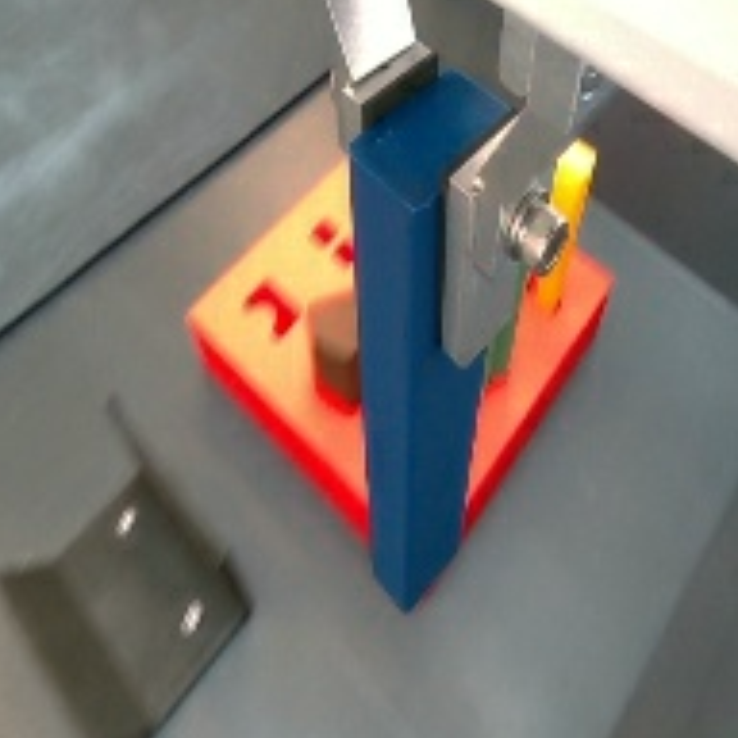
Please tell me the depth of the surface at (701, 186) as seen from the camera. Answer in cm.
48.7 cm.
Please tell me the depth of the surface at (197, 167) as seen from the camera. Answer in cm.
58.4 cm.
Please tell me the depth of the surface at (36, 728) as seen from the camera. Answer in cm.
37.6 cm.
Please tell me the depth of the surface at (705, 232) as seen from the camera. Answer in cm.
49.6 cm.
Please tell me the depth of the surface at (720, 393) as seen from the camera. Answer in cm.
46.1 cm.
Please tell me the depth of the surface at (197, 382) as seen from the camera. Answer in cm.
48.6 cm.
